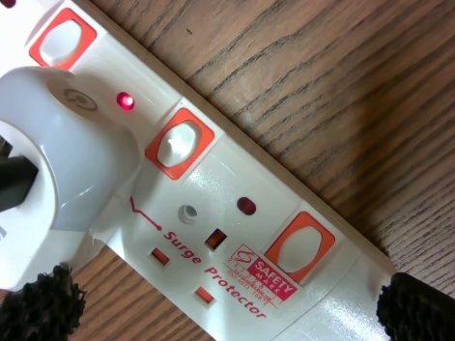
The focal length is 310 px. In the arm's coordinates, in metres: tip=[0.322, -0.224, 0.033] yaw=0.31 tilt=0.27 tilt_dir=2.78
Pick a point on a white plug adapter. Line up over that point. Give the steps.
White plug adapter: pixel (37, 194)
Where the gripper would land: (245, 261)
Gap right in the image ≈ -0.048 m
Gap up in the image ≈ 0.032 m
Image right, in the arm's axes = (cos(yaw), sin(yaw)) = (cos(0.31), sin(0.31)) = (0.952, 0.305)
Image up, in the arm's axes = (-sin(yaw), cos(yaw)) = (-0.305, 0.952)
Move = gap right × image right + gap up × image up = -0.048 × (0.952, 0.305) + 0.032 × (-0.305, 0.952) = (-0.055, 0.016) m
Goal = tip + move = (0.322, -0.224) + (-0.055, 0.016) = (0.267, -0.208) m
Distance to move = √((-0.055)² + 0.016²) = 0.057 m
Lined up to begin with (within 0.02 m)? 0.057 ≥ 0.02, so no
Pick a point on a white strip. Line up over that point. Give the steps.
White strip: pixel (219, 227)
Where the gripper would land: (245, 261)
Gap right in the image ≈ -0.009 m
Gap up in the image ≈ 0.012 m
Image right, in the arm's axes = (cos(yaw), sin(yaw)) = (cos(0.31), sin(0.31)) = (0.952, 0.305)
Image up, in the arm's axes = (-sin(yaw), cos(yaw)) = (-0.305, 0.952)
Move = gap right × image right + gap up × image up = -0.009 × (0.952, 0.305) + 0.012 × (-0.305, 0.952) = (-0.012, 0.009) m
Goal = tip + move = (0.322, -0.224) + (-0.012, 0.009) = (0.310, -0.215) m
Distance to move = √((-0.012)² + 0.009²) = 0.015 m
Lined up to begin with (within 0.02 m)? 0.015 < 0.02, so yes
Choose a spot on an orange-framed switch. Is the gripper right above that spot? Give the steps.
Orange-framed switch: pixel (180, 143)
Where the gripper would land: (245, 261)
Gap right in the image ≈ -0.024 m
Gap up in the image ≈ 0.040 m
Image right, in the arm's axes = (cos(yaw), sin(yaw)) = (cos(0.31), sin(0.31)) = (0.952, 0.305)
Image up, in the arm's axes = (-sin(yaw), cos(yaw)) = (-0.305, 0.952)
Move = gap right × image right + gap up × image up = -0.024 × (0.952, 0.305) + 0.040 × (-0.305, 0.952) = (-0.035, 0.031) m
Goal = tip + move = (0.322, -0.224) + (-0.035, 0.031) = (0.287, -0.193) m
Distance to move = √((-0.035)² + 0.031²) = 0.047 m
Lined up (within 0.02 m)? 0.047 ≥ 0.02, so no
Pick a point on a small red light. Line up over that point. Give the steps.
Small red light: pixel (127, 101)
Where the gripper would land: (245, 261)
Gap right in the image ≈ -0.042 m
Gap up in the image ≈ 0.055 m
Image right, in the arm's axes = (cos(yaw), sin(yaw)) = (cos(0.31), sin(0.31)) = (0.952, 0.305)
Image up, in the arm's axes = (-sin(yaw), cos(yaw)) = (-0.305, 0.952)
Move = gap right × image right + gap up × image up = -0.042 × (0.952, 0.305) + 0.055 × (-0.305, 0.952) = (-0.057, 0.040) m
Goal = tip + move = (0.322, -0.224) + (-0.057, 0.040) = (0.265, -0.184) m
Distance to move = √((-0.057)² + 0.040²) = 0.070 m
Lined up to begin with (within 0.02 m)? 0.070 ≥ 0.02, so no
